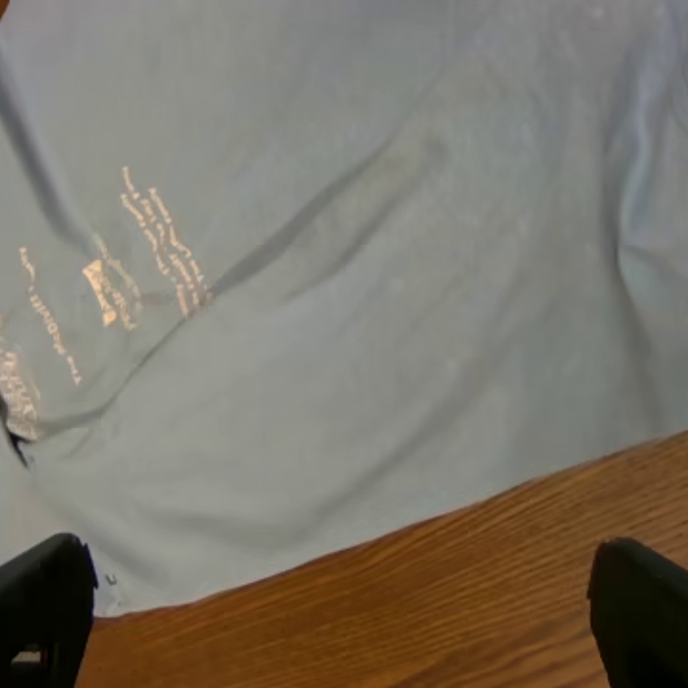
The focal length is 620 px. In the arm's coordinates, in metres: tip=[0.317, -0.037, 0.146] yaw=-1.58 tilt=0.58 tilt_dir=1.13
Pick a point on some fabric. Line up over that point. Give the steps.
Fabric: at (343, 257)
Where the gripper would land: (560, 366)
Error right in the image ≈ -0.093 m
Error up in the image ≈ 0.035 m
Image right, in the arm's axes = (cos(yaw), sin(yaw)) = (cos(-1.58), sin(-1.58)) = (-0.009, -1.000)
Image up, in the arm's axes = (-sin(yaw), cos(yaw)) = (1.000, -0.009)
Move = error right × image right + error up × image up = -0.093 × (-0.009, -1.000) + 0.035 × (1.000, -0.009) = (0.036, 0.093) m
Target = tip + move = (0.317, -0.037) + (0.036, 0.093) = (0.353, 0.056) m
Length of the move = √(0.036² + 0.093²) = 0.100 m
Lined up before the move (within 0.02 m)? 0.100 ≥ 0.02, so no
